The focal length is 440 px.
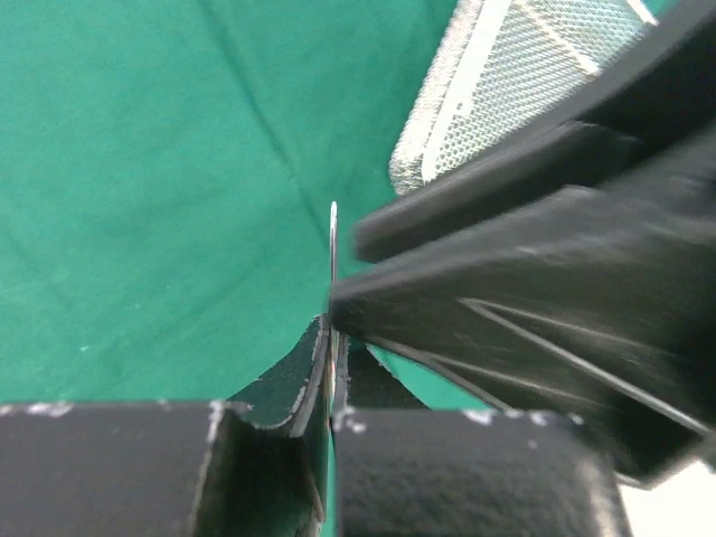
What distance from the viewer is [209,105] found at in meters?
0.300

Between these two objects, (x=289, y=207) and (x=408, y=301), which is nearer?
(x=408, y=301)

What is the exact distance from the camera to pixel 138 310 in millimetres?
295

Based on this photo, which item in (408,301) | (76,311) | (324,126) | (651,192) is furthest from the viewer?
(324,126)

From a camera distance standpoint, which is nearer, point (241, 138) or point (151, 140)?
point (151, 140)

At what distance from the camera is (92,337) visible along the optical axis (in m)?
0.285

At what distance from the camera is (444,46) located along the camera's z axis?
0.356m

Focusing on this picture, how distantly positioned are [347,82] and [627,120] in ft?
0.886

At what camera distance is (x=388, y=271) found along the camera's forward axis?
0.096m

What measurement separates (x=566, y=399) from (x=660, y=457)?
0.76 inches

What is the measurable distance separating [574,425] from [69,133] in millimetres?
319

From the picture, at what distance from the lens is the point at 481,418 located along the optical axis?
0.033 m

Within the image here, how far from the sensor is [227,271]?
1.042 feet

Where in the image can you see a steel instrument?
[333,242]

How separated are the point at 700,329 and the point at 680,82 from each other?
6.2 centimetres

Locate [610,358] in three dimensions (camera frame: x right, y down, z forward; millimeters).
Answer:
(46, 15, 79)

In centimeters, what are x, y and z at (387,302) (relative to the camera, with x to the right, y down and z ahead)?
(0.7, 0.6, 9.3)

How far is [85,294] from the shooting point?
0.281 m
